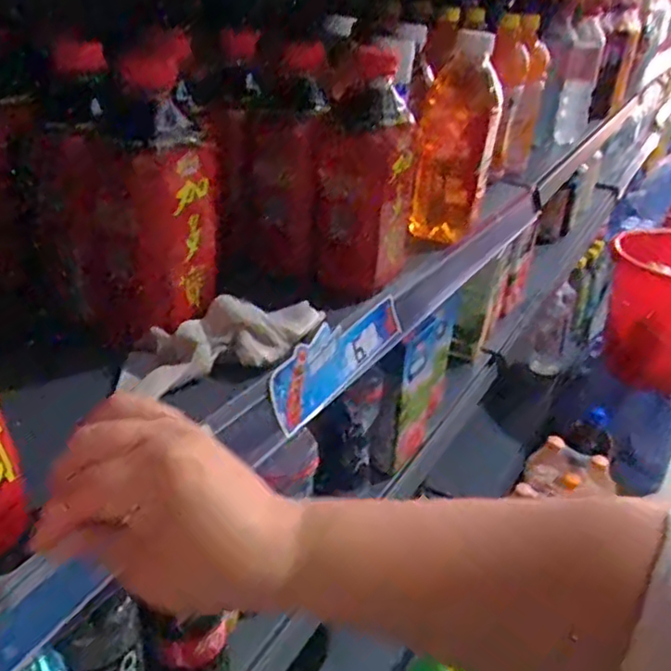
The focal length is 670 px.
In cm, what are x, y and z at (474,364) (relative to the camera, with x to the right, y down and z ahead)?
(24.6, 5.2, 117.5)

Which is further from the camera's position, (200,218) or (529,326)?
(529,326)

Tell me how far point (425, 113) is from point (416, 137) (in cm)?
3.1

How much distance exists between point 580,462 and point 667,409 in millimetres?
563

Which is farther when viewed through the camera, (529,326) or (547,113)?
(529,326)

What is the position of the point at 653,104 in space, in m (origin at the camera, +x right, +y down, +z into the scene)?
(0.995, -0.723, 2.080)

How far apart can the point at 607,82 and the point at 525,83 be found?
43.2 centimetres

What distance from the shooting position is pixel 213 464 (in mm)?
321

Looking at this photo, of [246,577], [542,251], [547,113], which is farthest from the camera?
[542,251]

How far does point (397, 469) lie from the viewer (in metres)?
0.88

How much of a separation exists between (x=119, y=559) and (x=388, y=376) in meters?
0.50

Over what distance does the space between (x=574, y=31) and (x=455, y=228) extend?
501 millimetres

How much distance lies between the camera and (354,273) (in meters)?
0.62

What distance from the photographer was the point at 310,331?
1.753 ft

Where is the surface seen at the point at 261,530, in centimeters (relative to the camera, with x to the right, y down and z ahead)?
(-3.5, 9.3, 31.7)

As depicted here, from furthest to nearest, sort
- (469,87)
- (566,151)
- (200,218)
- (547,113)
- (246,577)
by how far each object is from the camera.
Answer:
(566,151) > (547,113) > (469,87) > (200,218) > (246,577)

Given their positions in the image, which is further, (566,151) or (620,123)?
(620,123)

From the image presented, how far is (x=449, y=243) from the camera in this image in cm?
77.1

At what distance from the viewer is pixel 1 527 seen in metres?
0.32

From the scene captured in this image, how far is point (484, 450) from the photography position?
4.320ft

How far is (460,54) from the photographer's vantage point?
70.2 cm

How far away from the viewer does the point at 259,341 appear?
0.51 m

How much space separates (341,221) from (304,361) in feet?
0.52
